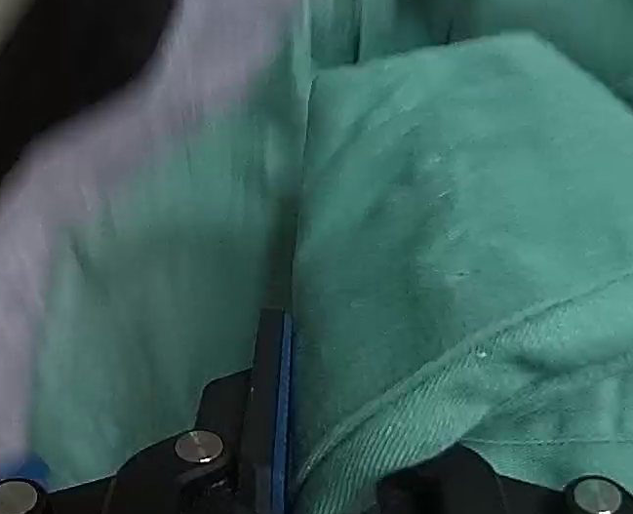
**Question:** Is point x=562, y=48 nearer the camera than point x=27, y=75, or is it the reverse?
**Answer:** point x=562, y=48

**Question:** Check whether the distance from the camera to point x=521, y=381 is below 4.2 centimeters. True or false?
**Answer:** false

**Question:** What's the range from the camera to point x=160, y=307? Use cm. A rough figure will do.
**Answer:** 32

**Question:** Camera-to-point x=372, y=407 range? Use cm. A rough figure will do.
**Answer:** 9

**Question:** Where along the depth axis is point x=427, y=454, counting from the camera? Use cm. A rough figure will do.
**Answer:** 8

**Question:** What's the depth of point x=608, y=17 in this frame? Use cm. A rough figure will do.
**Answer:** 19

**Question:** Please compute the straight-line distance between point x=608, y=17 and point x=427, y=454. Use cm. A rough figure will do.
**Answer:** 18

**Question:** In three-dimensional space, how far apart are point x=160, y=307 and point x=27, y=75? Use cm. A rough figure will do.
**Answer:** 29

